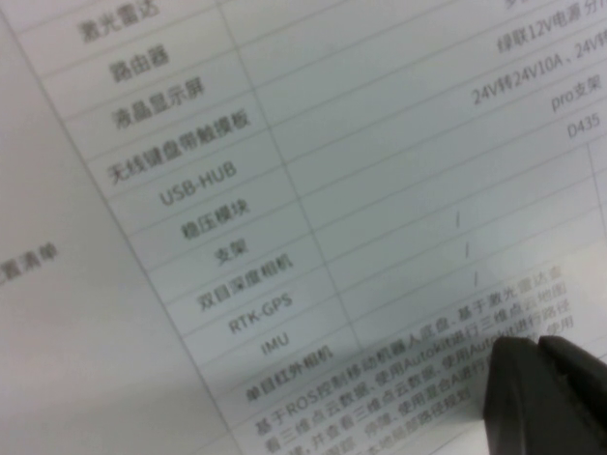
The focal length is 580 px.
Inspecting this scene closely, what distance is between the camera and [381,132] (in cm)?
11.3

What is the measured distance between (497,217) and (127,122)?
76 millimetres

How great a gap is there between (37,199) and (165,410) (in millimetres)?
42

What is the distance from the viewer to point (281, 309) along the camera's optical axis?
0.373ft

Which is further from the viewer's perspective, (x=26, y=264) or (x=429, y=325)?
(x=429, y=325)

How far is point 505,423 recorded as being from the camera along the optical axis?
9.9 centimetres

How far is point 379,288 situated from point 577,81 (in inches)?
2.21

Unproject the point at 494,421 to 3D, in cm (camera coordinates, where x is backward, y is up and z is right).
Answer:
(-10.8, -3.6, 3.5)

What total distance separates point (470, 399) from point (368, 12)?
0.084m

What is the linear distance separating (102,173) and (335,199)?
0.140ft

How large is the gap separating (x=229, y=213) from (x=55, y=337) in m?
0.036

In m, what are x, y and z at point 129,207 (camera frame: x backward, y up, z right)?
(-0.097, 0.003, -0.029)

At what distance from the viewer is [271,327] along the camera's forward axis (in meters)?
0.114

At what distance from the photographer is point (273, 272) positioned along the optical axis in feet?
0.366

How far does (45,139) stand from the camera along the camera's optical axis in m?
0.092

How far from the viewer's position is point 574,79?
0.376ft

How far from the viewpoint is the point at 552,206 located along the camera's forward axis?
126mm

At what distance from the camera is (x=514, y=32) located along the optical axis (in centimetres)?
10.9

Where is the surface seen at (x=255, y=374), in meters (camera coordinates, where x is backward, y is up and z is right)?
(-0.114, -0.029, -0.009)
